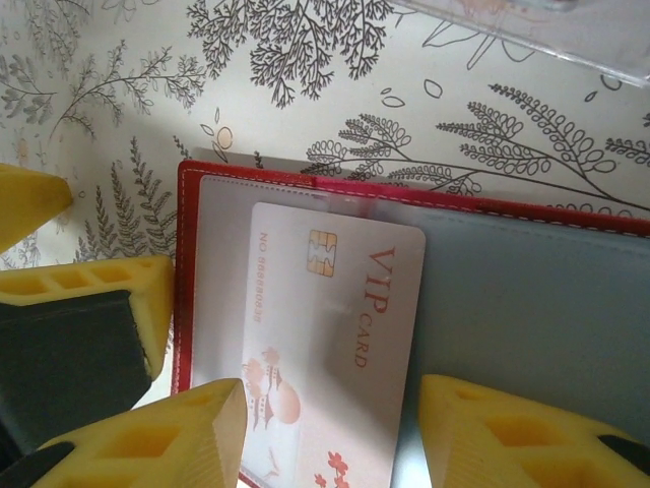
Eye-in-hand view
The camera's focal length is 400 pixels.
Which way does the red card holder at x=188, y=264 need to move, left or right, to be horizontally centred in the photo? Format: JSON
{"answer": "right"}

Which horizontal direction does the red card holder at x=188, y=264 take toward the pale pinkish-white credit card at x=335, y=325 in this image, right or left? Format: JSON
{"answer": "right"}

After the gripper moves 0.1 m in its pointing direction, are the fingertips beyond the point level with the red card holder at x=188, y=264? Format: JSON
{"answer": true}

